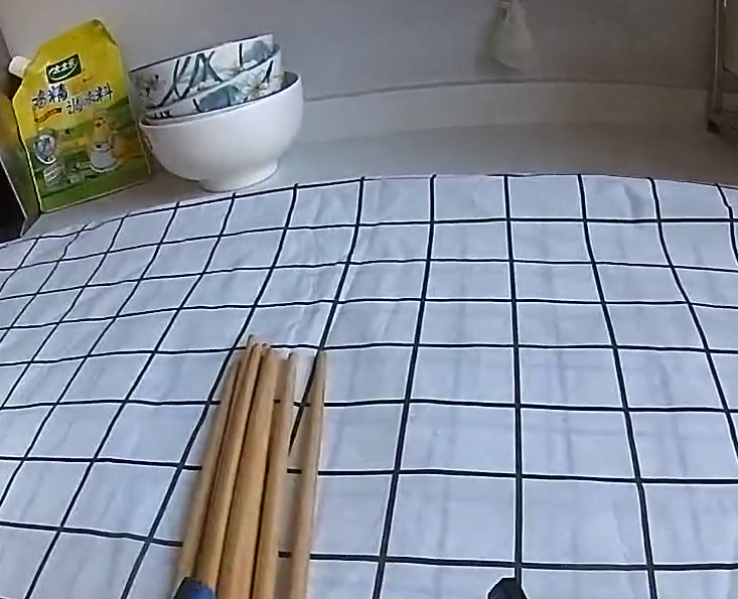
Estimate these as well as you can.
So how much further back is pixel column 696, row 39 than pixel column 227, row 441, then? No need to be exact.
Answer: 238mm
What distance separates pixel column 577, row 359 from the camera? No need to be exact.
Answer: 268mm
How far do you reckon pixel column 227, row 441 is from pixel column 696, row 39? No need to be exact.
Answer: 529mm
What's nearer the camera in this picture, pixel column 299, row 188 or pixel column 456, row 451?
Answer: Pixel column 456, row 451
